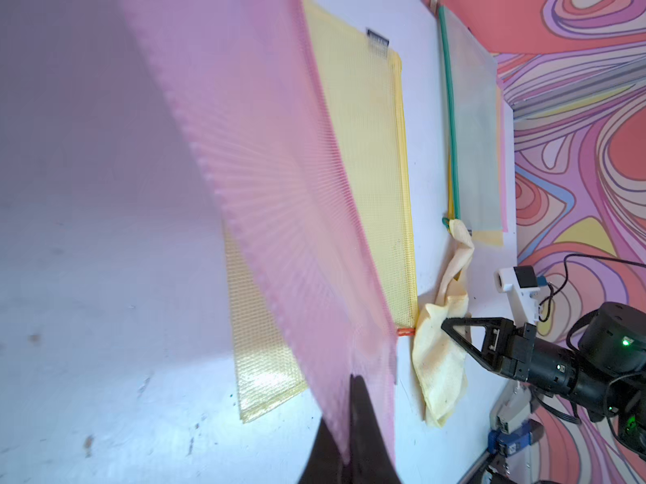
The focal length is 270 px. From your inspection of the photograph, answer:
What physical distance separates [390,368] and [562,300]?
582 mm

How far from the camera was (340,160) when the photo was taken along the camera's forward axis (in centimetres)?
27.7

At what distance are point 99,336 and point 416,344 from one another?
1.051 feet

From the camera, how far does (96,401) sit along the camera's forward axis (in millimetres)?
163

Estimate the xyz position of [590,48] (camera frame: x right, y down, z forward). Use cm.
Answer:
(54.4, -36.9, 50.1)

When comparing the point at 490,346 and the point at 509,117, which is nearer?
the point at 490,346

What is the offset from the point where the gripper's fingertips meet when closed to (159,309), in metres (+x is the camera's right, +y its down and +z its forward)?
(-0.111, -0.009, 0.086)

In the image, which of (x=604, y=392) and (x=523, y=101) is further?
(x=523, y=101)

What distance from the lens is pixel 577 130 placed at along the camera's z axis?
1.999 ft

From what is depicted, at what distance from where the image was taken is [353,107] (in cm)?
29.3

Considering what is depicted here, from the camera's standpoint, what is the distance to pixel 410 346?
34.9 centimetres

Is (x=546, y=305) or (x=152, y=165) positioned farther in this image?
(x=546, y=305)

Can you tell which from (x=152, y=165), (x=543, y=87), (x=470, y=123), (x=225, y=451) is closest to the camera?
(x=152, y=165)

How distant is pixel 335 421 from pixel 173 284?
0.155m

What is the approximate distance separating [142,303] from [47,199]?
0.069 m

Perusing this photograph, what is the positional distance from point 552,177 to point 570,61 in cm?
24.2

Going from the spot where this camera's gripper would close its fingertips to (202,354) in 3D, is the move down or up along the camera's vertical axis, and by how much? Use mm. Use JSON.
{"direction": "down", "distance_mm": 24}

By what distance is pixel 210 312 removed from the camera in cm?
20.0

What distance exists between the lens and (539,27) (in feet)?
1.536

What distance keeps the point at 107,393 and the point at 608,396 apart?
471 mm

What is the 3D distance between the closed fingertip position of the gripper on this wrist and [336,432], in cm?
2.9

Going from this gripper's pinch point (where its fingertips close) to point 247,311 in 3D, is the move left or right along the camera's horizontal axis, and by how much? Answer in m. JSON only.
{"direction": "left", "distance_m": 0.066}

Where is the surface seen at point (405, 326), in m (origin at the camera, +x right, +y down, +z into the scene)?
(0.107, 0.102, 0.341)

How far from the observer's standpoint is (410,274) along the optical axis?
0.351m

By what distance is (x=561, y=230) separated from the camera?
2.046 ft

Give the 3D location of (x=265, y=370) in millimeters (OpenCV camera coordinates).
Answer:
(-46, 97, 224)

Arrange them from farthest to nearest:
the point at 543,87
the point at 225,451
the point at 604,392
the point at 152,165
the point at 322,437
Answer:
the point at 543,87
the point at 604,392
the point at 225,451
the point at 152,165
the point at 322,437
